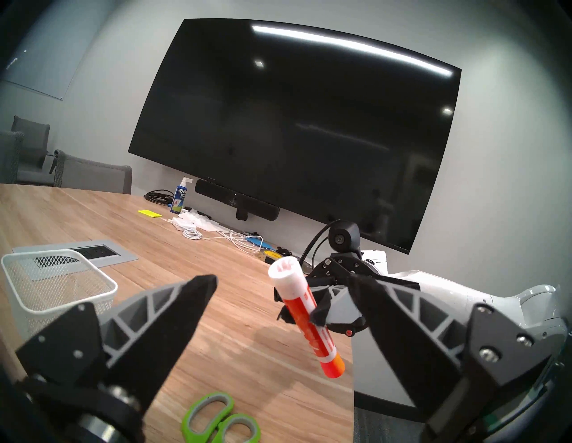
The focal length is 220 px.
<question>Give me the direct distance from the orange-and-white marker @ (305, 318) to the spot at pixel (465, 48). (in centimetres) Format: JSON</question>
<answer>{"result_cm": 168.1}</answer>
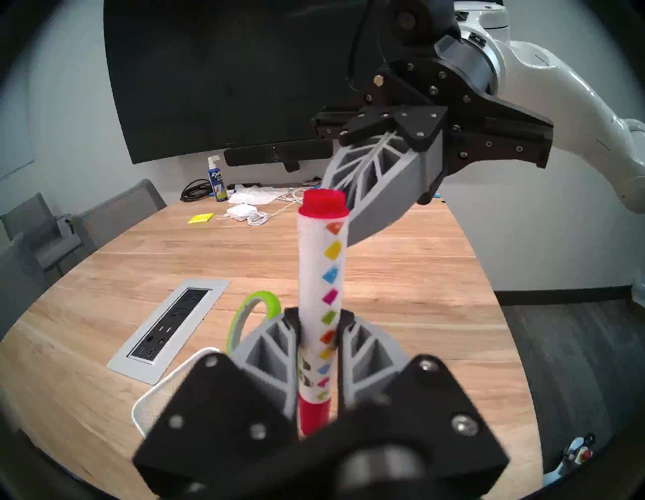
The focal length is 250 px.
<question>Give me the direct distance from the grey power outlet panel @ (171, 328) to the white marker @ (322, 278). (in centimetres) Format: JSON</question>
<answer>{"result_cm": 42.7}</answer>
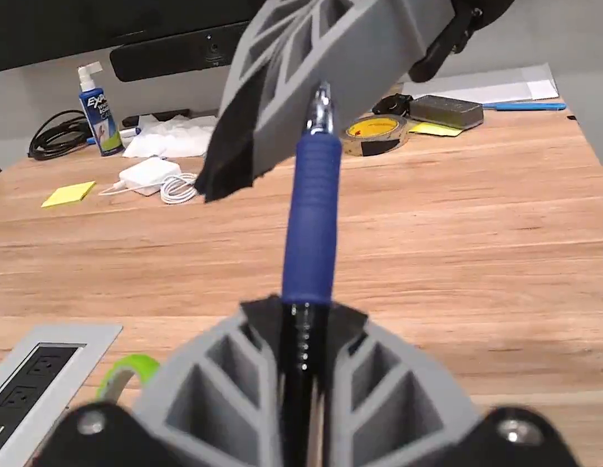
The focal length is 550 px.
<question>Give me the direct distance from the pen @ (310, 207) to the spot at pixel (77, 452). (in centimetres) Format: JSON</question>
<answer>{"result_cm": 6.9}</answer>
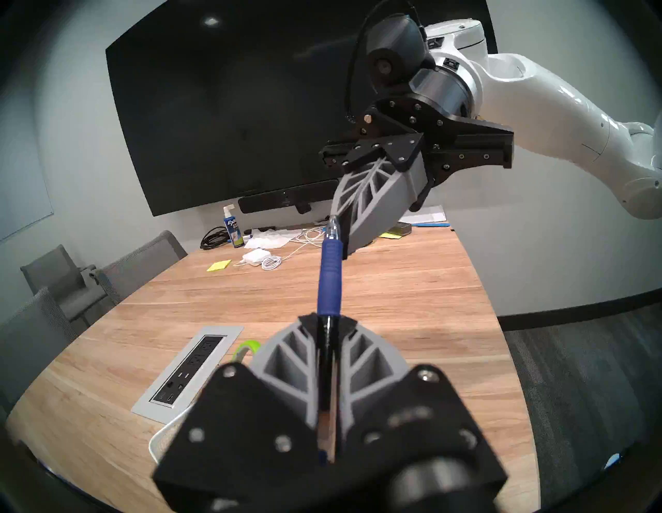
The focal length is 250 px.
<question>Give me the direct distance from the pen @ (331, 276) to the spot at pixel (154, 69). (in centimetres) Format: JSON</question>
<answer>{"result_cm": 140.1}</answer>
